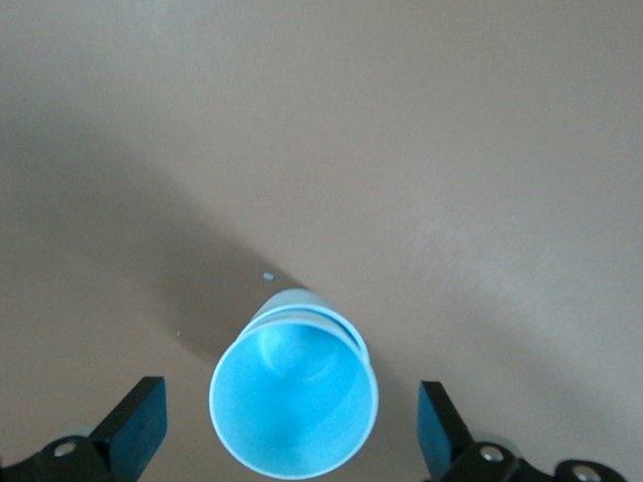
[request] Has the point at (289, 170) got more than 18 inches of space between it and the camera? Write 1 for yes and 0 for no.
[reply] 0
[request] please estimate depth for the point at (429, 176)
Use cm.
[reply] 29.9 centimetres
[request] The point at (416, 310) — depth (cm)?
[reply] 31.0 centimetres
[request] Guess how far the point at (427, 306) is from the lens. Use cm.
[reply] 31.0 centimetres
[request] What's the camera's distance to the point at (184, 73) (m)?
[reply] 0.280 metres
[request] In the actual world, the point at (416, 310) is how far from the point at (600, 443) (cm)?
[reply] 18.6 centimetres
